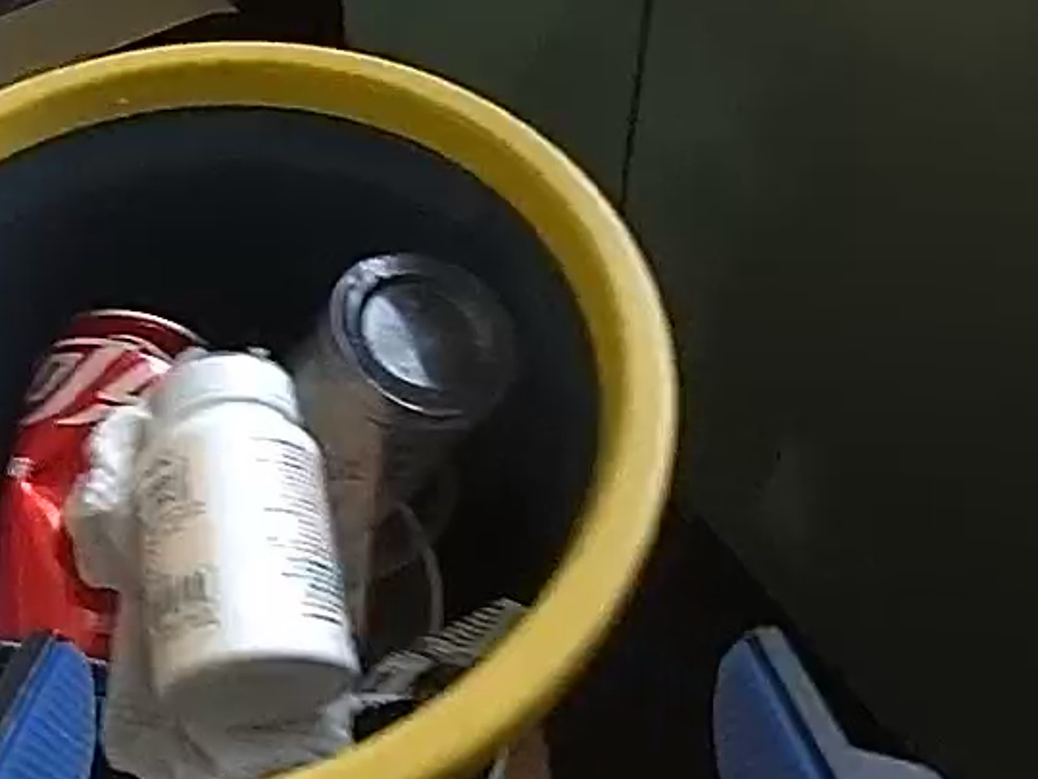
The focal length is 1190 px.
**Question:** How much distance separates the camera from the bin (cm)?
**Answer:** about 33.1 centimetres

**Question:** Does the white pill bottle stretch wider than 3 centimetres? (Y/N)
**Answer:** Y

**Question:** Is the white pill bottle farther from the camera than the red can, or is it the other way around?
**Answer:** the red can

